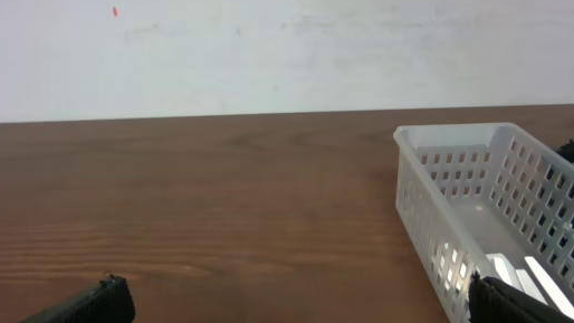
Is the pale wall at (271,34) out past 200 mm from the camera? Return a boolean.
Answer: True
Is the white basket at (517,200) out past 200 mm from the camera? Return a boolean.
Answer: True
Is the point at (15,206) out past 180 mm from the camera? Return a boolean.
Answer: True
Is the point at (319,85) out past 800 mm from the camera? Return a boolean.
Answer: False
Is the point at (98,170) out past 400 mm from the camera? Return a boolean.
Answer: True
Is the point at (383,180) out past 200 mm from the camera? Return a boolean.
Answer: True
